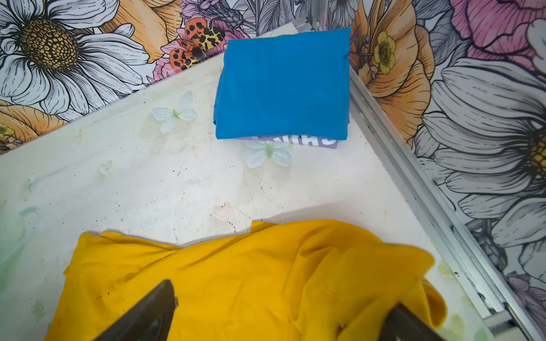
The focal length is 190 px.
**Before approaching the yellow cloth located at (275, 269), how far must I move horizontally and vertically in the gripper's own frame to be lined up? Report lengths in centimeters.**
right: 1.5 cm, then down: 15.4 cm

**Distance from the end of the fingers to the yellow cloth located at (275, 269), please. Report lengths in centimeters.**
20.9 cm

